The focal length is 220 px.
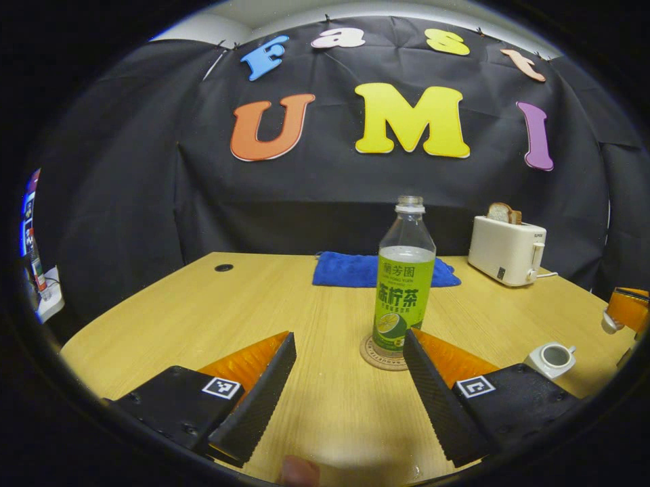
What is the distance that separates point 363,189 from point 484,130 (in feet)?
1.557

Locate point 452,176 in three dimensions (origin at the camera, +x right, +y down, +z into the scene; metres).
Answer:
(0.363, -0.225, 0.521)

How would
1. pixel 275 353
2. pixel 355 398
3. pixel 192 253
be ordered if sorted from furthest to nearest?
1. pixel 192 253
2. pixel 355 398
3. pixel 275 353

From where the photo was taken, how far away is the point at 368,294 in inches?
16.00

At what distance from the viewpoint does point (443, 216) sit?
0.553 meters

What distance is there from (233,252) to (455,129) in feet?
2.803

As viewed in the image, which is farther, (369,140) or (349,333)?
(369,140)

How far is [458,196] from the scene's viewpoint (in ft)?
1.739

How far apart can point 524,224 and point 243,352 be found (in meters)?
0.653

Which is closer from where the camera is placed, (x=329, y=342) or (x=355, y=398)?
(x=355, y=398)

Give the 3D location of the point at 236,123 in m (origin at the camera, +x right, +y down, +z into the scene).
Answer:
(-0.322, -0.473, 0.602)

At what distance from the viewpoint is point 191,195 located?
67.6cm

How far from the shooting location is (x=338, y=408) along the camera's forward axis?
0.500 feet

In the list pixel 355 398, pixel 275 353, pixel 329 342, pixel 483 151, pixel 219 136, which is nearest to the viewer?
pixel 275 353

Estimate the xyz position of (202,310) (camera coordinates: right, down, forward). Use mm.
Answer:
(-224, 134, 328)

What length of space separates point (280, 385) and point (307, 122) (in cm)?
69.6

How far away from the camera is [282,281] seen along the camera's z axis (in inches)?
18.73

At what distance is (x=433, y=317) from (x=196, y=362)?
0.359 m

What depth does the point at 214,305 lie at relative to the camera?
35.2cm

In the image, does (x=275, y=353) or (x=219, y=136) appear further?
(x=219, y=136)

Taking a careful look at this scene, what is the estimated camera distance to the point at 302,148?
0.583 meters

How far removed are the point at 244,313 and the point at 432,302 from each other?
33.4 cm

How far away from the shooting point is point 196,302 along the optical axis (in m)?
0.354
